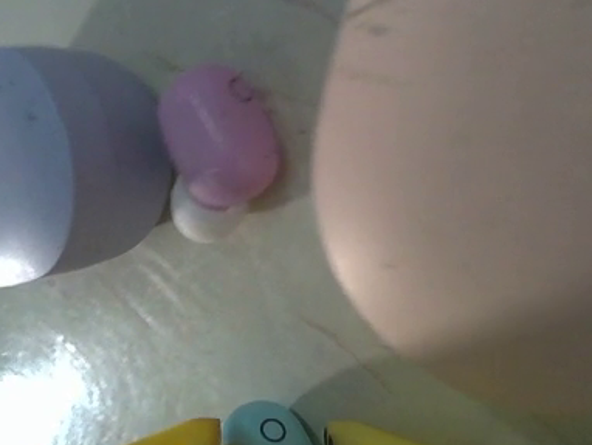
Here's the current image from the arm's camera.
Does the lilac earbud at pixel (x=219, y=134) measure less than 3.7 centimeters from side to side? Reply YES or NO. YES.
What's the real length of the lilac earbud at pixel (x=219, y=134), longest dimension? The estimated length of the lilac earbud at pixel (x=219, y=134) is 2.5 centimeters.
